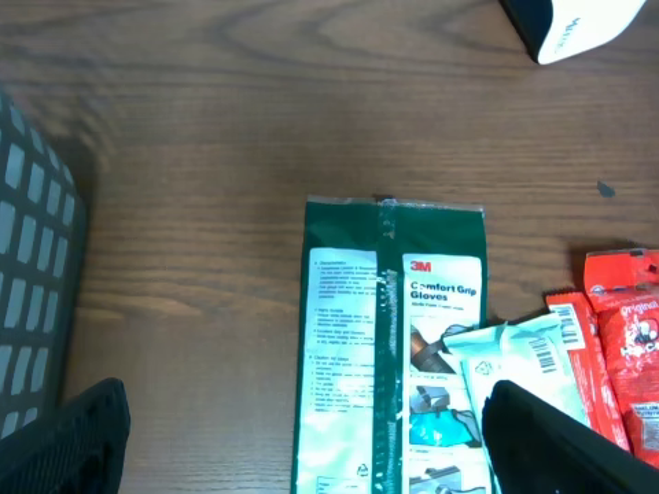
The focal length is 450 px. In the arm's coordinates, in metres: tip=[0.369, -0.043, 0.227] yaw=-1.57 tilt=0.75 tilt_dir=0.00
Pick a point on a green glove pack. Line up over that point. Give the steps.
Green glove pack: at (389, 345)
Going straight down, the gripper lands at: (300, 387)
Error right in the picture ~ 0.062 m
Error up in the picture ~ 0.029 m
Picture right, in the arm's axes = (cos(yaw), sin(yaw)) = (cos(-1.57), sin(-1.57)) = (0.001, -1.000)
Picture up, in the arm's axes = (-sin(yaw), cos(yaw)) = (1.000, 0.001)
Move = error right * picture right + error up * picture up = 0.062 * (0.001, -1.000) + 0.029 * (1.000, 0.001) = (0.029, -0.062) m
New position = tip + move = (0.369, -0.043) + (0.029, -0.062) = (0.398, -0.105) m
Length of the move = sqrt(0.029**2 + (-0.062)**2) = 0.068 m
Already lined up (within 0.02 m)? 0.068 >= 0.02, so no
